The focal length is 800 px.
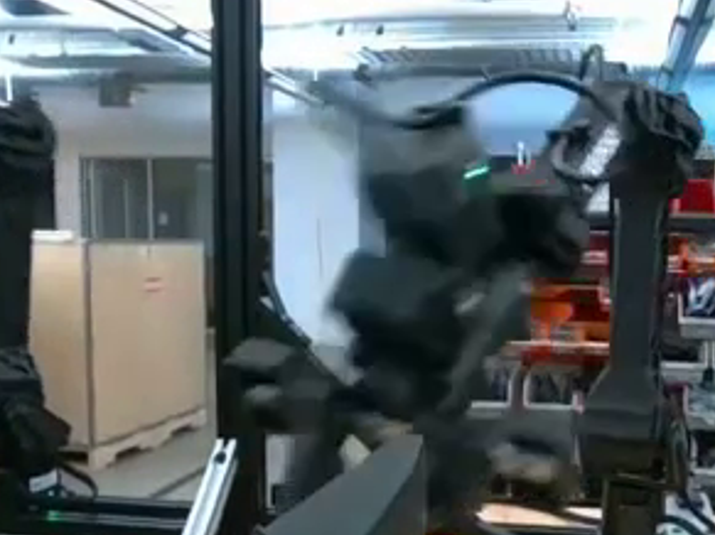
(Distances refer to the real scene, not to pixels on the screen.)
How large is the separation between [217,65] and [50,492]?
1.484 feet

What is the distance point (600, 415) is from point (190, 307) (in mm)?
3914

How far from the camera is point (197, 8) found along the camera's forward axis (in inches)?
191.31

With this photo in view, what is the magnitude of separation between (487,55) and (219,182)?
14.881 feet

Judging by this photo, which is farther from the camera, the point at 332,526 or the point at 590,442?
the point at 590,442

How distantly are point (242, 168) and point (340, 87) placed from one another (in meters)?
4.504

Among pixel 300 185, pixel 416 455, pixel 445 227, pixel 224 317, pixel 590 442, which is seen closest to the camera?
pixel 416 455

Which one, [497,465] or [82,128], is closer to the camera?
[497,465]

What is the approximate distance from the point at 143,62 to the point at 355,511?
5.589 meters

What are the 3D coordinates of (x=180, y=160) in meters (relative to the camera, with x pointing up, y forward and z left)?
(0.654, 5.279, 1.066)

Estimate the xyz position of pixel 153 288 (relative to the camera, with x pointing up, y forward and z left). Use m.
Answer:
(-0.116, 4.250, 1.002)

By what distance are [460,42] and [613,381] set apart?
458.1 centimetres

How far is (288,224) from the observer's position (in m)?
5.056

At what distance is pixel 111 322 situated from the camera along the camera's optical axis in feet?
13.347

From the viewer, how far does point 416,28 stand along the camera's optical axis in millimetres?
4872

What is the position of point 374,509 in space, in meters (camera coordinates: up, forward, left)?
(-0.025, 0.080, -0.002)

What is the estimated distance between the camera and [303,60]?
16.832 ft

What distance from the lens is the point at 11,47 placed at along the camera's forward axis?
17.798ft

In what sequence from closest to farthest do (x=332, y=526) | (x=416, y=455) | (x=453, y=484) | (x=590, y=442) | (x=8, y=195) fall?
1. (x=332, y=526)
2. (x=416, y=455)
3. (x=453, y=484)
4. (x=590, y=442)
5. (x=8, y=195)

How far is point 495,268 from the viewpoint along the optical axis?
0.427m

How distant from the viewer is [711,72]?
181.38 inches

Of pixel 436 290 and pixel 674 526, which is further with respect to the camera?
pixel 674 526

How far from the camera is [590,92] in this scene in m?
0.588
